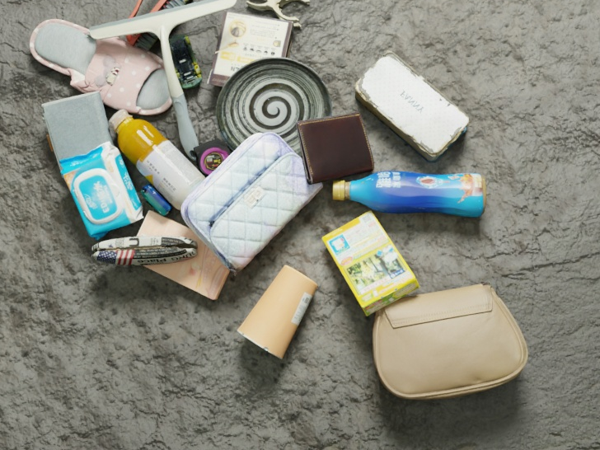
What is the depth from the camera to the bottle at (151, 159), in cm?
119.6
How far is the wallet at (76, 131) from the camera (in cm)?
123.2
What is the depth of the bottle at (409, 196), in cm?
112.6
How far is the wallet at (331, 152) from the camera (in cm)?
114.0
